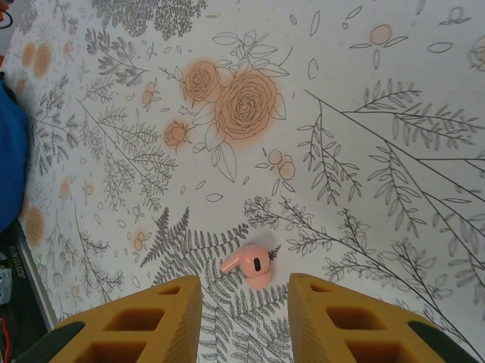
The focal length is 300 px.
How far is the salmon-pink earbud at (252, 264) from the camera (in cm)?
16.4
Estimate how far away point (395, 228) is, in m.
0.13
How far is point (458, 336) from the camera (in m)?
0.11
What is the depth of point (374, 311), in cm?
6.8
